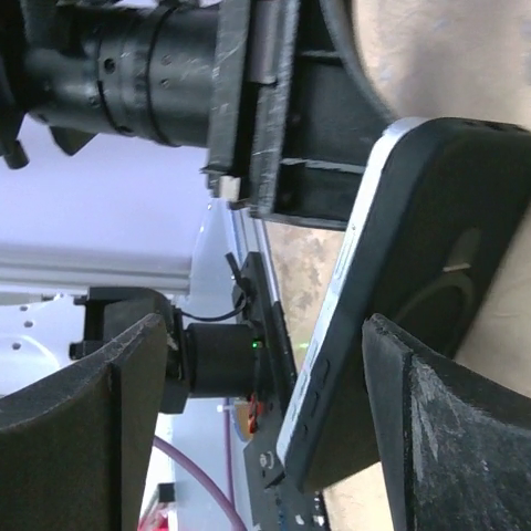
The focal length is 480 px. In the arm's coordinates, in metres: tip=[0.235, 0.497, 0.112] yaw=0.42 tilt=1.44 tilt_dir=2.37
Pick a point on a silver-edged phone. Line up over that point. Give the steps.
Silver-edged phone: at (345, 299)
Going straight down, the gripper lands at: (336, 326)
Error right in the picture ≈ 0.008 m
Error up in the picture ≈ 0.007 m
Picture right, in the arm's axes = (cos(yaw), sin(yaw)) = (cos(0.42), sin(0.42)) = (0.913, 0.408)
Picture up, in the arm's axes = (-sin(yaw), cos(yaw)) = (-0.408, 0.913)
Move = error right × picture right + error up × picture up = 0.008 × (0.913, 0.408) + 0.007 × (-0.408, 0.913) = (0.004, 0.010) m
Target = tip + move = (0.235, 0.497) + (0.004, 0.010) = (0.239, 0.507) m
Length of the move = √(0.004² + 0.010²) = 0.011 m
Lined up to begin with (within 0.02 m)? 0.011 < 0.02, so yes
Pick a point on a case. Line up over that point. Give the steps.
Case: at (445, 232)
Going straight down, the gripper lands at: (336, 326)
Error right in the picture ≈ 0.027 m
Error up in the picture ≈ 0.026 m
Picture right, in the arm's axes = (cos(yaw), sin(yaw)) = (cos(0.42), sin(0.42)) = (0.913, 0.408)
Picture up, in the arm's axes = (-sin(yaw), cos(yaw)) = (-0.408, 0.913)
Move = error right × picture right + error up × picture up = 0.027 × (0.913, 0.408) + 0.026 × (-0.408, 0.913) = (0.014, 0.035) m
Target = tip + move = (0.235, 0.497) + (0.014, 0.035) = (0.249, 0.532) m
Length of the move = √(0.014² + 0.035²) = 0.038 m
Lined up to begin with (within 0.02 m)? 0.038 ≥ 0.02, so no
